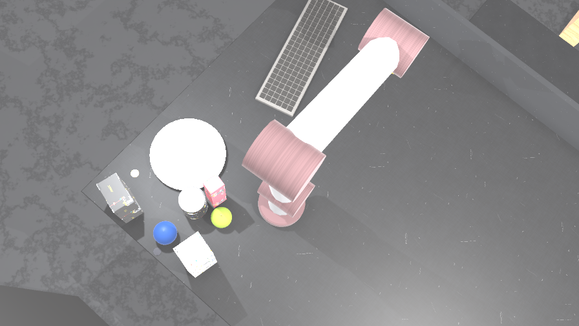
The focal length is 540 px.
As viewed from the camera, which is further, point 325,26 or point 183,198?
point 325,26

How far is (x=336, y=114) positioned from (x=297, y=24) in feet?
2.754

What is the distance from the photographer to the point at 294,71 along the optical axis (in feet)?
5.599

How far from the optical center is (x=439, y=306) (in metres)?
1.553

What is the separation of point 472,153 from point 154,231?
3.289ft

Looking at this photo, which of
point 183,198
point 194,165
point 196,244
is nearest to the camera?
point 196,244

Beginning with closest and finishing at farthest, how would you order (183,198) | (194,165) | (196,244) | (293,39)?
(196,244) < (183,198) < (194,165) < (293,39)

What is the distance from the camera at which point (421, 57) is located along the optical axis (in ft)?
5.834

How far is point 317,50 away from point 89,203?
133.9 centimetres

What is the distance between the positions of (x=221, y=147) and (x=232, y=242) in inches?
11.31

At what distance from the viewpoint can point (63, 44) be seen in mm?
2641

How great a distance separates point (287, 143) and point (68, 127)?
1.907 meters

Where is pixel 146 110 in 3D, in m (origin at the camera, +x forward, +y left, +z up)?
(2.581, 0.690, 0.251)

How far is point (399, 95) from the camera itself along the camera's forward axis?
1.733 meters

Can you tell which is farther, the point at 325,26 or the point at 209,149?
the point at 325,26

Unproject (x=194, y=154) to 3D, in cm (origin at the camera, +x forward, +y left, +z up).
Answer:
(161.6, 28.6, 2.6)

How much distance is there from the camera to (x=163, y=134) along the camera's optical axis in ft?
5.295

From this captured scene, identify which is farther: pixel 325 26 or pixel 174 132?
pixel 325 26

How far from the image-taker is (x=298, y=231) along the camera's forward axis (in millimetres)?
1581

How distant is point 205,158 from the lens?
1615 millimetres

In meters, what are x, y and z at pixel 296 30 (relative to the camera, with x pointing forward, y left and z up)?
(1.752, -0.024, 0.433)

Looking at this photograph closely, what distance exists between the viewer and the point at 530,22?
92.62 inches

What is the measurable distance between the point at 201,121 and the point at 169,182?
211 millimetres
